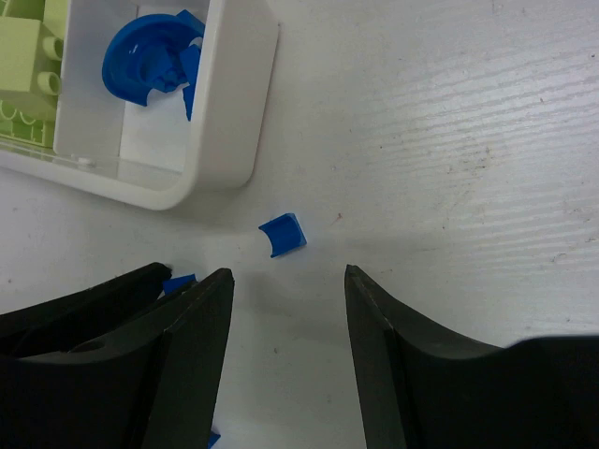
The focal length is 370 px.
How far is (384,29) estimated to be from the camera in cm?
15.4

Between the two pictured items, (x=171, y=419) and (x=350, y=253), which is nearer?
(x=171, y=419)

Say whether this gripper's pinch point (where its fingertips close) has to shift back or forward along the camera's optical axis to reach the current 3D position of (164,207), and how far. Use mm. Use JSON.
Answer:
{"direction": "back", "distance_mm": 28}

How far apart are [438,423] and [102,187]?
125mm

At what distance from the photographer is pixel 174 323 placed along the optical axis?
0.09 metres

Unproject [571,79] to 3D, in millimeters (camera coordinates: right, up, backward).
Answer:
(99, 54, -134)

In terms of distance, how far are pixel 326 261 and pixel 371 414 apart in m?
0.08

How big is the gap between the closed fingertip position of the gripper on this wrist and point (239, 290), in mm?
46

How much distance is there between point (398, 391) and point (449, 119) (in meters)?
0.12

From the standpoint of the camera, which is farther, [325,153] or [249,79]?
[325,153]

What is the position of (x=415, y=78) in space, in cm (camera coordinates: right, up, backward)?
(4.7, 6.1, -15.1)

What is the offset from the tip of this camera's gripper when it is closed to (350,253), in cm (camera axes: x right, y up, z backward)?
(2.7, 0.7, -1.6)

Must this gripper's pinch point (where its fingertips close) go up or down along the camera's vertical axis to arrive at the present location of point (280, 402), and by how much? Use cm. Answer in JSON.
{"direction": "down", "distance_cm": 6.8}

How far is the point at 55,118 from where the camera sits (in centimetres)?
17.2

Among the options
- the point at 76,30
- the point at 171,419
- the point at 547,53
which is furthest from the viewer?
the point at 76,30

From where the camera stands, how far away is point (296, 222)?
170 millimetres

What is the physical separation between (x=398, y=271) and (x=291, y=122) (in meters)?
0.08

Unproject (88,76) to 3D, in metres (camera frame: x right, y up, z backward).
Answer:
(-0.099, 0.070, -0.170)

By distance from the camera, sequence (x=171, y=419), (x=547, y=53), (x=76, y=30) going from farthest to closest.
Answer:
(x=76, y=30)
(x=547, y=53)
(x=171, y=419)

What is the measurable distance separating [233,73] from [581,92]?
126mm

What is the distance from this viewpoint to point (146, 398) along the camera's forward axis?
65 millimetres

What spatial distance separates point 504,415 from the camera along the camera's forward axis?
0.124 feet

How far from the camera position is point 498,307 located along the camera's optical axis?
5.78 inches

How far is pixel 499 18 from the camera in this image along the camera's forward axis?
0.14 m

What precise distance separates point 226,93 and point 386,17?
0.257ft

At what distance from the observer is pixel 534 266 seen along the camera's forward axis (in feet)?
0.47
